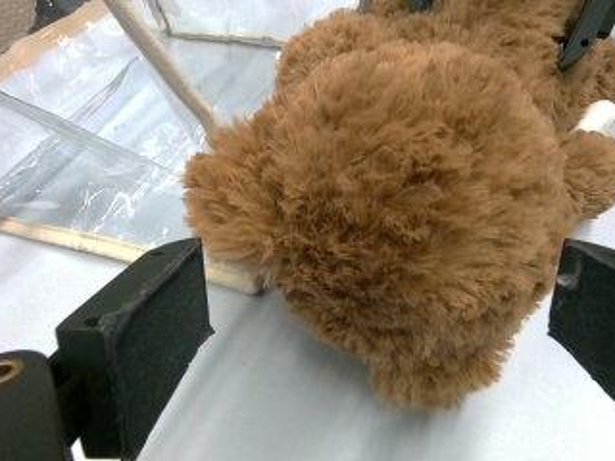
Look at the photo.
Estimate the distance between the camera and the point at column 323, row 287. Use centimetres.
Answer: 13 cm.
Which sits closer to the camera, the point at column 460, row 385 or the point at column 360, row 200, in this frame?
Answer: The point at column 360, row 200.
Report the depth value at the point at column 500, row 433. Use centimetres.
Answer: 18 cm.
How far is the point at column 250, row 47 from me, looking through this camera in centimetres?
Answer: 38 cm.
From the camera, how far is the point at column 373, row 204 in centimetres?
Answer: 12 cm.
